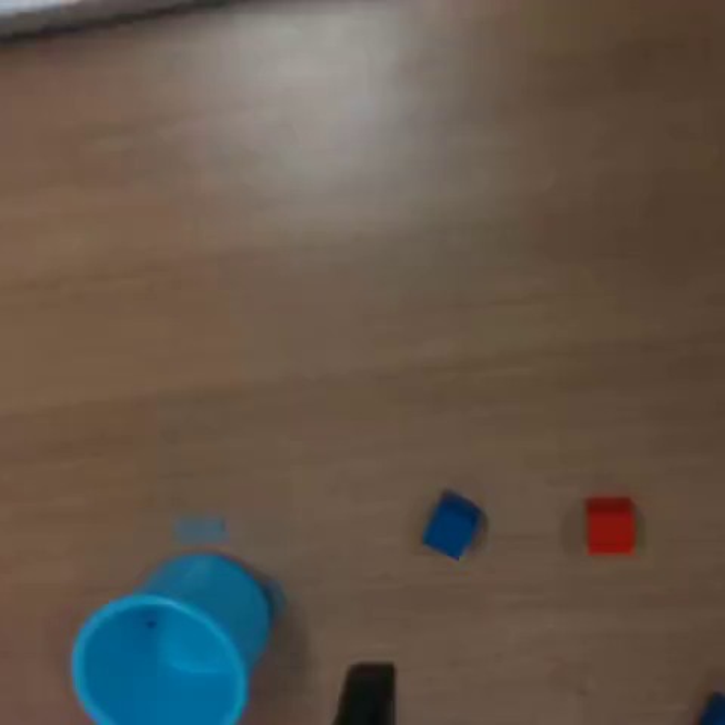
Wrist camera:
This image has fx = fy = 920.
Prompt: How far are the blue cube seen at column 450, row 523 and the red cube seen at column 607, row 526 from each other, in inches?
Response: It's about 3.5 in.

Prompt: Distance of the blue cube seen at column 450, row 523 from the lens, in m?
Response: The blue cube seen at column 450, row 523 sits about 0.532 m away.

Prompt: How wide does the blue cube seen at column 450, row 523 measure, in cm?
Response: 3.0 cm wide.

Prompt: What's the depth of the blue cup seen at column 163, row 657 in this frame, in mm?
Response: Approximately 581 mm.

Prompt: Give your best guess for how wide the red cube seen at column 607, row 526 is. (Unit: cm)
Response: Something like 2.8 cm.

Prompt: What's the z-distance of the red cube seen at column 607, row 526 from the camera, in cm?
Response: The camera is 52.5 cm from the red cube seen at column 607, row 526.

